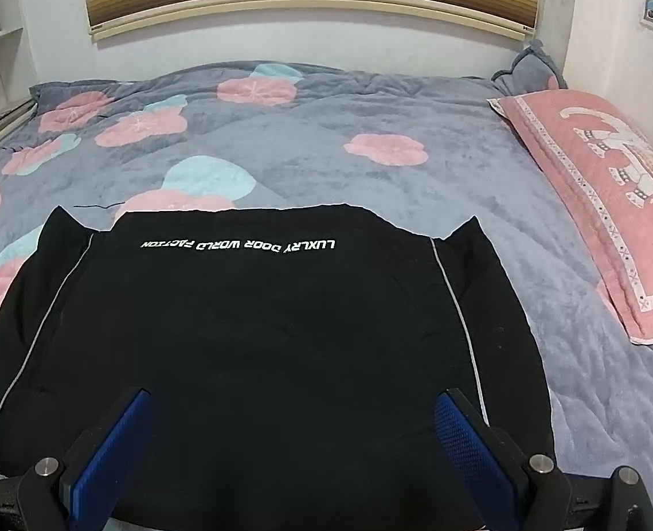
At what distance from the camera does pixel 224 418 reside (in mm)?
204

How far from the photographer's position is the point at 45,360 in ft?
0.716

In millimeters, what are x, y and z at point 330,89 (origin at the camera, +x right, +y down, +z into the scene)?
(19, -473, 865)

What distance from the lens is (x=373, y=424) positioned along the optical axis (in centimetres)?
21.9

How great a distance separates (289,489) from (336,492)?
3.0 cm

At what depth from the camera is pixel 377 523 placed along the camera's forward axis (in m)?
0.187

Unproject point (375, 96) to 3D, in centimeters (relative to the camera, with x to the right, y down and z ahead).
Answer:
(13.4, -44.6, 84.9)

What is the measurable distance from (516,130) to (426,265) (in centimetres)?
65.2

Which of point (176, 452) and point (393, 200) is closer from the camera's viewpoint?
point (176, 452)

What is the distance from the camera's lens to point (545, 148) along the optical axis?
0.639m

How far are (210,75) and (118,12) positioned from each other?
1.302ft

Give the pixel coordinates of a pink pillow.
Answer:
(626, 209)

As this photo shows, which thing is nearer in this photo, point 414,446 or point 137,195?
point 414,446

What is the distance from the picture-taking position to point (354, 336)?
25.2 centimetres

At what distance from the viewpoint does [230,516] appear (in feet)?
0.577

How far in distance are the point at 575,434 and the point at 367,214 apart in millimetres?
315

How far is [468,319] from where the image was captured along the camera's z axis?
0.285m

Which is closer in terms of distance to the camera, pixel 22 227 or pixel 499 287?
pixel 499 287
